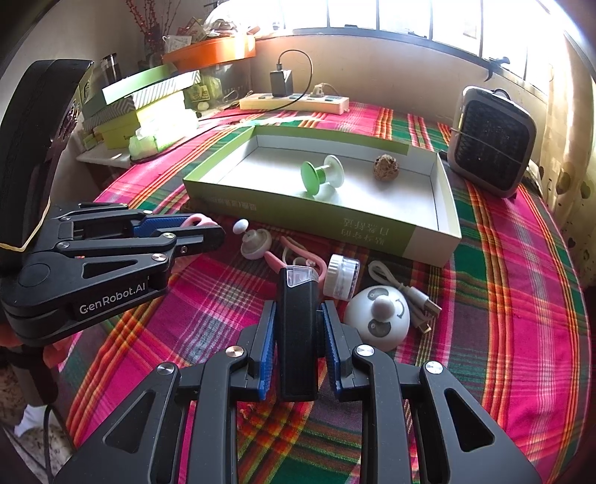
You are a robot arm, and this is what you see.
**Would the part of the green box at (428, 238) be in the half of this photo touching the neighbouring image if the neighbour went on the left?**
No

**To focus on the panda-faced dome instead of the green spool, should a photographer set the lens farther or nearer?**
Nearer

